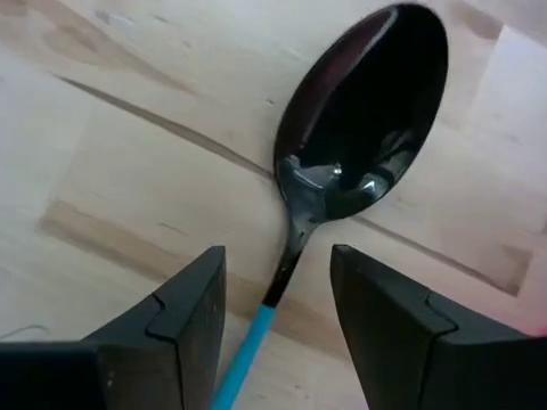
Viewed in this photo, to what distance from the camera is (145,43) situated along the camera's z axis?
0.115 meters

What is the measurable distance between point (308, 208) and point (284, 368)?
5.4 cm

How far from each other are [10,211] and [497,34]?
0.175 m

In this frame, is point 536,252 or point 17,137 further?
point 536,252

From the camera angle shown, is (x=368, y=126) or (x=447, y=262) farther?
(x=447, y=262)

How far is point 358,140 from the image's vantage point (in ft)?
0.360

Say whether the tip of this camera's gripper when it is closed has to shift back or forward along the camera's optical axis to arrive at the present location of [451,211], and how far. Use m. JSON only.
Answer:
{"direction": "forward", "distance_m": 0.024}

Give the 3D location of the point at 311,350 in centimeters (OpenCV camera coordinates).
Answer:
(1.3, 4.8, 12.5)

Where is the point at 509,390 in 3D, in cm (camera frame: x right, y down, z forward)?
(3.0, 2.4, 4.9)

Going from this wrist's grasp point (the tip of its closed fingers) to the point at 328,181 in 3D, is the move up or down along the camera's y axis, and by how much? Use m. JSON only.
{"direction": "up", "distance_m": 0.025}

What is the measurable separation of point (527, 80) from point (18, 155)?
0.576 ft

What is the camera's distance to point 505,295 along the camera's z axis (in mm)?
138

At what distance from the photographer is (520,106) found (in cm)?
13.9

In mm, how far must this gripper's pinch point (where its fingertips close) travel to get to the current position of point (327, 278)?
22

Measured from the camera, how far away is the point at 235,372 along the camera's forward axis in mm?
117

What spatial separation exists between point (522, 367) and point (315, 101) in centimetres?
7.9

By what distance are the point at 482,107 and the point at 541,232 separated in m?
0.051

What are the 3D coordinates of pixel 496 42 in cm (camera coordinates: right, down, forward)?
(8.0, -5.9, 13.7)

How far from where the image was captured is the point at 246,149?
12.1 centimetres

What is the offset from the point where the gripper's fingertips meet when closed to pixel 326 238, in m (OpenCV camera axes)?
(0.014, -0.007, 0.016)

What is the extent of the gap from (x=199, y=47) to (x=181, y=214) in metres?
0.054

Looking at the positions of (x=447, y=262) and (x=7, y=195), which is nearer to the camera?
(x=7, y=195)

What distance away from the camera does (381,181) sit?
0.376ft

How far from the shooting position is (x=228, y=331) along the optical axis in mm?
120

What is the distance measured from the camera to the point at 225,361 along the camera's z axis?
120 millimetres
